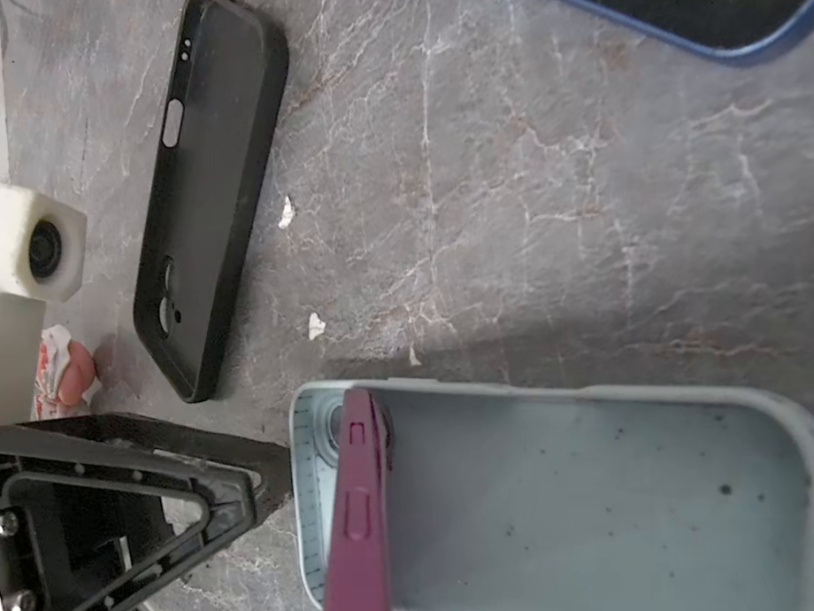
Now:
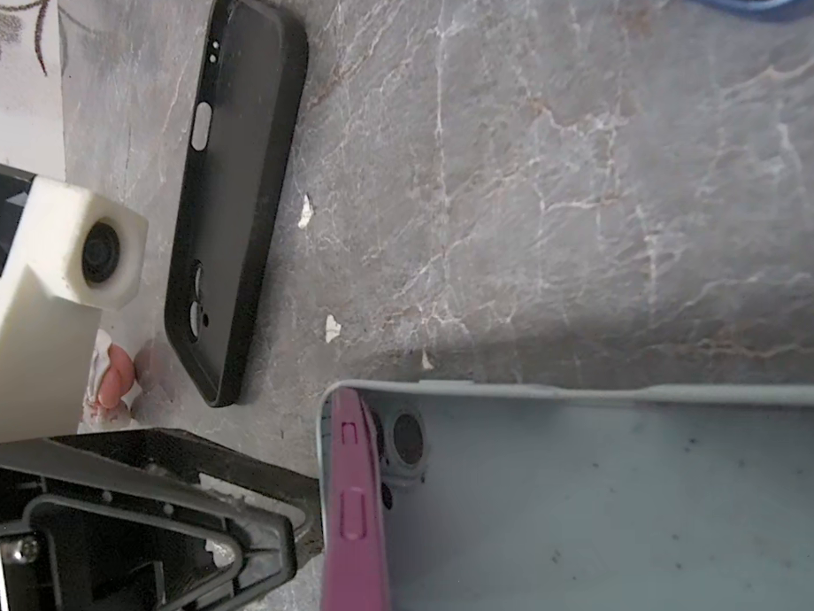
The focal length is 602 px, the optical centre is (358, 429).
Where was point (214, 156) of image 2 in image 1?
[186, 153]
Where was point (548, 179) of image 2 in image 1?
[532, 192]
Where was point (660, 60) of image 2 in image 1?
[635, 92]
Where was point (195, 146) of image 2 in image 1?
[166, 143]
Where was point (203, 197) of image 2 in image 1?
[174, 193]
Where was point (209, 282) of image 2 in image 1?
[182, 279]
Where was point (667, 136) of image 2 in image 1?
[642, 160]
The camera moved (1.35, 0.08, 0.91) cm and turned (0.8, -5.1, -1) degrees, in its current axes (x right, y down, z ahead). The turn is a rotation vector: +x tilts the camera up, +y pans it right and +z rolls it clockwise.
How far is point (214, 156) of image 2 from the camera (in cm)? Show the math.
In image 1: (186, 153)
Lens distortion: small, but non-square pixels can throw off triangulation
Estimated depth: about 26.6 cm
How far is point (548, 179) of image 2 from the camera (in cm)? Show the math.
In image 1: (532, 192)
Lens distortion: small, but non-square pixels can throw off triangulation
Estimated depth: about 12.7 cm
